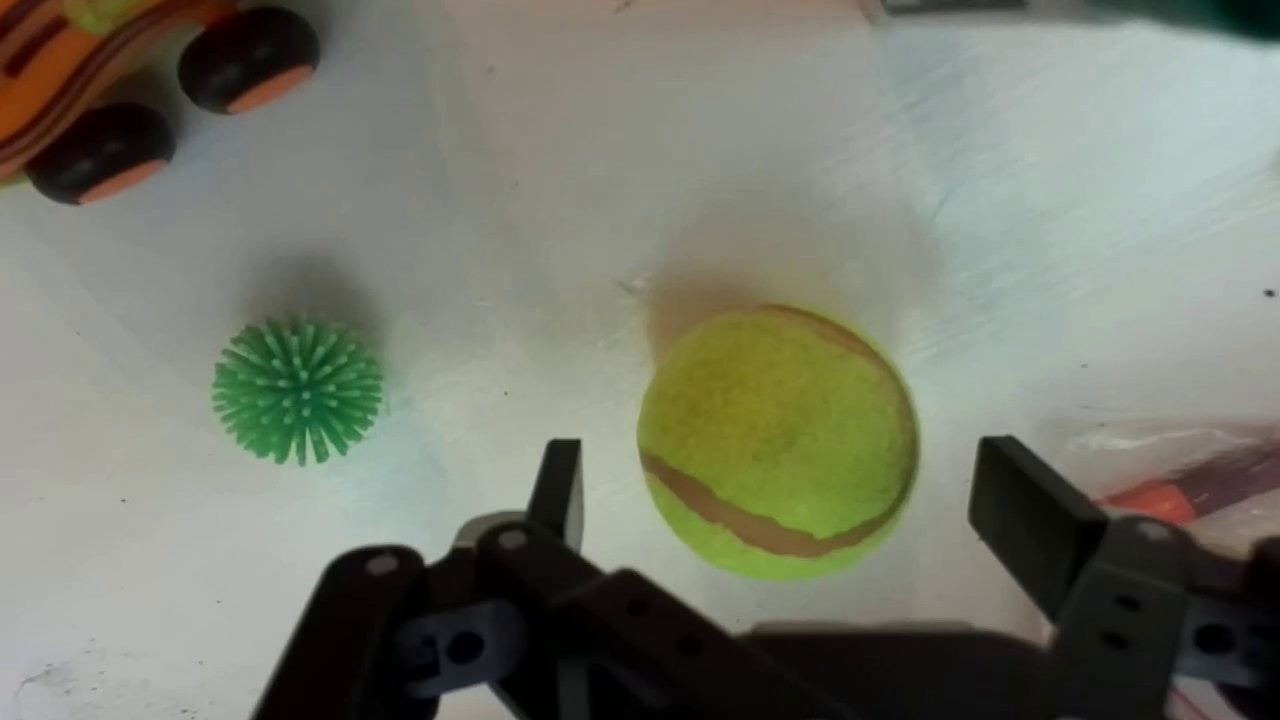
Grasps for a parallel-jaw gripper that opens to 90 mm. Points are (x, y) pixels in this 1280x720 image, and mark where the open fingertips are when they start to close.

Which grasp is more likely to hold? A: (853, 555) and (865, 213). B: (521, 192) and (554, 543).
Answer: A

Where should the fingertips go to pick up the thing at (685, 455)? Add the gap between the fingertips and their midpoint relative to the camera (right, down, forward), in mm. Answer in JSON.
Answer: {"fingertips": [[597, 437], [951, 374]], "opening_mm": 79, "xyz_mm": [27, 9, 163]}

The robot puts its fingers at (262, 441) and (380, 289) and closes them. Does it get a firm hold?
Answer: Yes

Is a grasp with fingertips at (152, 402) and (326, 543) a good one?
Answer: No

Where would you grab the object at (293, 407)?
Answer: [[222, 286], [408, 445]]

